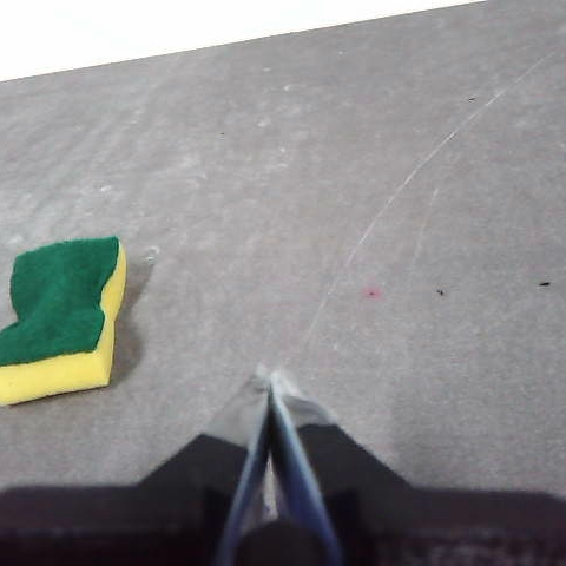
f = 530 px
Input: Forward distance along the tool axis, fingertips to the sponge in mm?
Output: approx. 153 millimetres
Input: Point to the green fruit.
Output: can't see any green fruit
